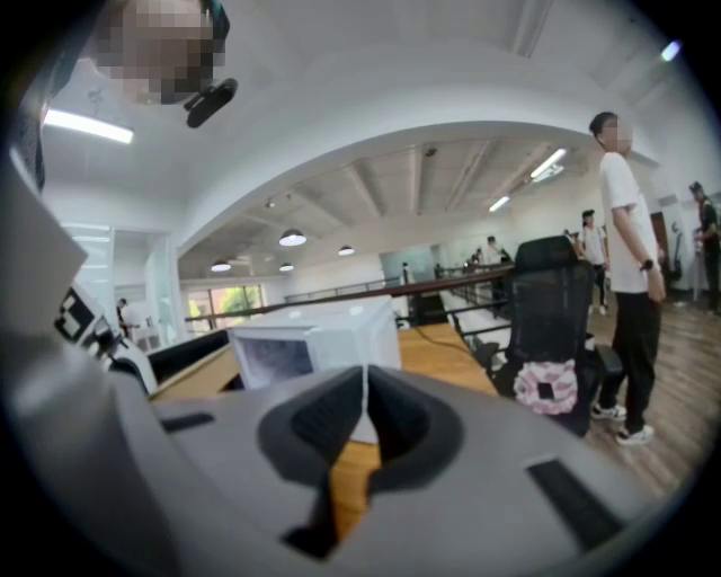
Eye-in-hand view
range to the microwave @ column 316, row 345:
26.6 centimetres
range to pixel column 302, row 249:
564.9 centimetres
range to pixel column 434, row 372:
46.5 centimetres
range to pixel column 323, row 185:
379.3 centimetres
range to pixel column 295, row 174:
132.5 centimetres
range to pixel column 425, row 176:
380.8 centimetres
